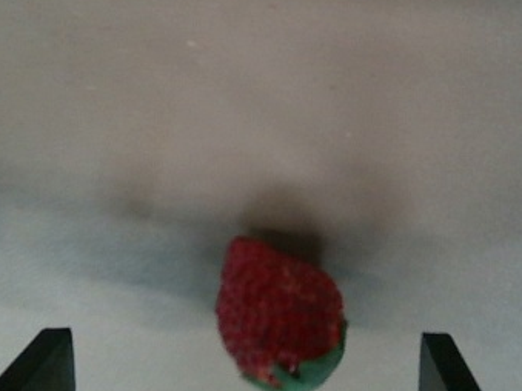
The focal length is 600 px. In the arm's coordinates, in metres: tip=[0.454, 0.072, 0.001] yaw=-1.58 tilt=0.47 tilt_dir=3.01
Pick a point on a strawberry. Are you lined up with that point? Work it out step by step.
Strawberry: at (279, 305)
Where the gripper would land: (255, 320)
Error right in the image ≈ 0.009 m
Error up in the image ≈ 0.030 m
Image right, in the arm's axes = (cos(yaw), sin(yaw)) = (cos(-1.58), sin(-1.58)) = (-0.009, -1.000)
Image up, in the arm's axes = (-sin(yaw), cos(yaw)) = (1.000, -0.009)
Move = error right · image right + error up · image up = 0.009 · (-0.009, -1.000) + 0.030 · (1.000, -0.009) = (0.030, -0.009) m
Goal = tip + move = (0.454, 0.072) + (0.030, -0.009) = (0.484, 0.063) m
Length of the move = √(0.030² + (-0.009)²) = 0.031 m
Lined up (within 0.02 m)? 0.031 ≥ 0.02, so no
